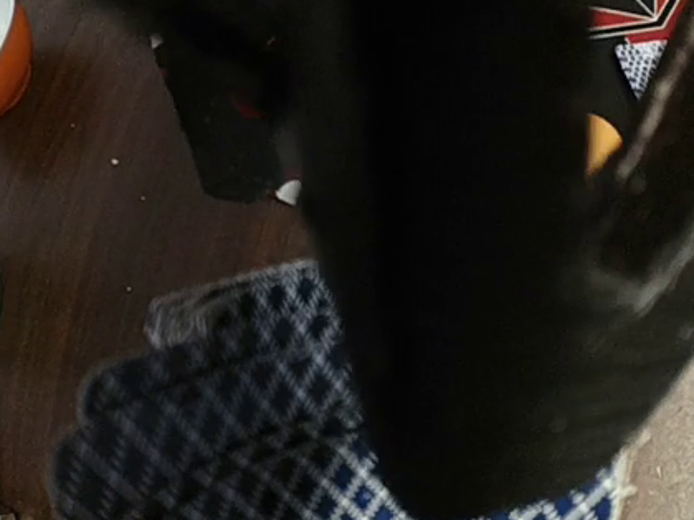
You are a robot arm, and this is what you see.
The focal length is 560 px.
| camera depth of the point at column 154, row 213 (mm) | 290 |
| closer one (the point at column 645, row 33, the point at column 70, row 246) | point at column 645, row 33 |
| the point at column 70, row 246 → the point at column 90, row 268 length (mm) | 23 |
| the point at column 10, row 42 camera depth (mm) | 299 |
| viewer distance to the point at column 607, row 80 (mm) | 236 |
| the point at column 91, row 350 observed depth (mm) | 283 |
